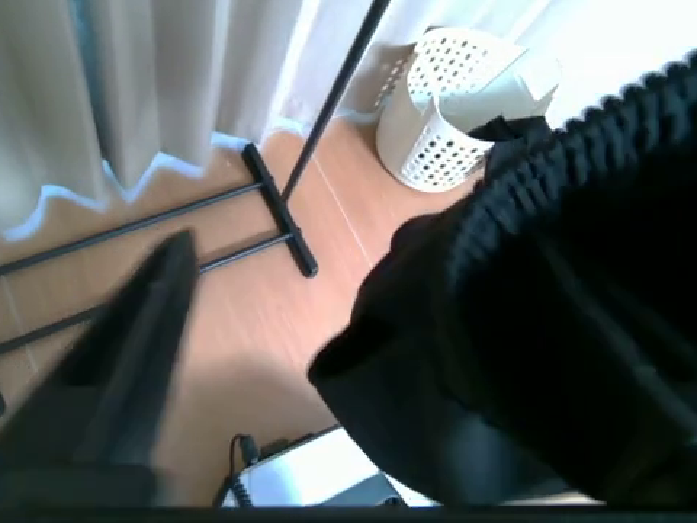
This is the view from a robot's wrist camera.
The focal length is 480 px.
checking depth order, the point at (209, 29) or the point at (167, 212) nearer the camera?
point at (209, 29)

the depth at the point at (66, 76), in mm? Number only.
772

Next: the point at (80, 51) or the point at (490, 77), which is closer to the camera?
point at (80, 51)

